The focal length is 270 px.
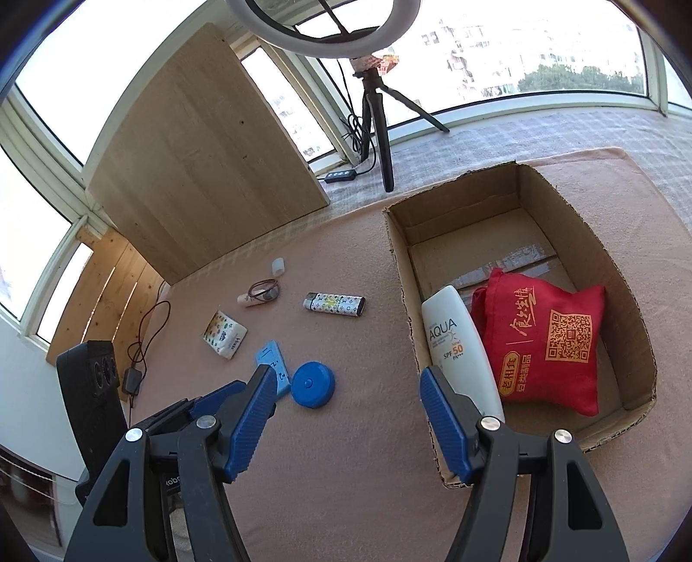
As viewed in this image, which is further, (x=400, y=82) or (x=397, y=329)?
(x=400, y=82)

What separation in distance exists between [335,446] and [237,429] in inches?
7.54

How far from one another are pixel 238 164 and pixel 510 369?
19.05 inches

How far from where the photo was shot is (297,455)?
244 millimetres

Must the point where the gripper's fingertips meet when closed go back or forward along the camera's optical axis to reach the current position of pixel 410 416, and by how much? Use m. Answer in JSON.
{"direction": "forward", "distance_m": 0.087}

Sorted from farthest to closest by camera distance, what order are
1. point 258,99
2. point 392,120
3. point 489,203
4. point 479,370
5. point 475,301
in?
point 392,120, point 258,99, point 489,203, point 475,301, point 479,370

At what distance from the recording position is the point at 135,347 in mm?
586

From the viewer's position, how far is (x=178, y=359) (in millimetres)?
454

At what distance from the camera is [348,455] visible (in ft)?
0.730

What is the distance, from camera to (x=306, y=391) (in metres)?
0.265

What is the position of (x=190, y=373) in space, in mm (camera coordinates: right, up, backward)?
(-280, -131, -408)

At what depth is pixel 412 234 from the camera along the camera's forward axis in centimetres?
29.4

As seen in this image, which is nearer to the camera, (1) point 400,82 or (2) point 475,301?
(2) point 475,301

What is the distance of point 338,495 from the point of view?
0.203 metres

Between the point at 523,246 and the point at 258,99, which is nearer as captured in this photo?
the point at 523,246

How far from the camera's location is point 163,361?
0.484m

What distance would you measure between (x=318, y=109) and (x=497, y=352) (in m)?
0.460

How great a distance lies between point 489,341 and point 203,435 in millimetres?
189

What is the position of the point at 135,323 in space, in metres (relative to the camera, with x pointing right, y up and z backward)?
(-0.628, -0.067, -0.606)

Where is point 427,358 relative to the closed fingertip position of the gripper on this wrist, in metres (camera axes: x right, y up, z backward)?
(0.061, -0.008, -0.067)

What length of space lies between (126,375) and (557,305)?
32.10 inches

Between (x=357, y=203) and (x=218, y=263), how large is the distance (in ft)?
1.163

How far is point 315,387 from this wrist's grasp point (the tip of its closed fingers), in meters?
0.146

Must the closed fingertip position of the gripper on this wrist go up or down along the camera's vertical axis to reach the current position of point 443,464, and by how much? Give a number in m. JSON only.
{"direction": "down", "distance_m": 0.063}

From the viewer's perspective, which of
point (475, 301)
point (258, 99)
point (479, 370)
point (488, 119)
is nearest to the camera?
point (479, 370)

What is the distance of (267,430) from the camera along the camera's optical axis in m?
0.277

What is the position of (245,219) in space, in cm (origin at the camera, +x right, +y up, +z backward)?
(-20.3, 16.1, -48.7)
